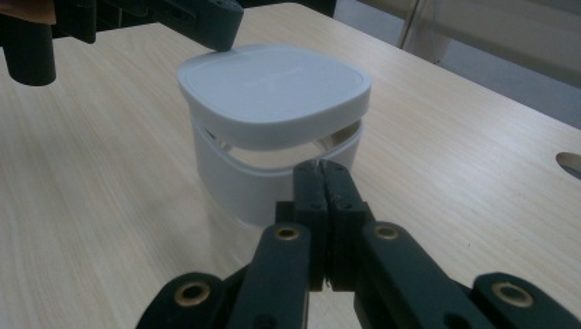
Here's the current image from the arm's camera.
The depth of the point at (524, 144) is 32.4 cm.
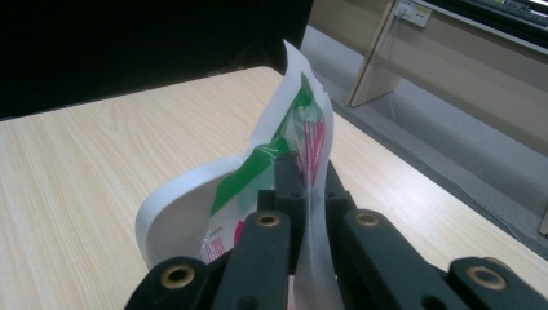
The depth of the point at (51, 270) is 25.4 cm.
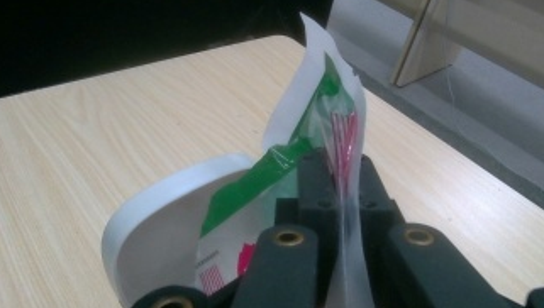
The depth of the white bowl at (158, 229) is 13.2 cm.
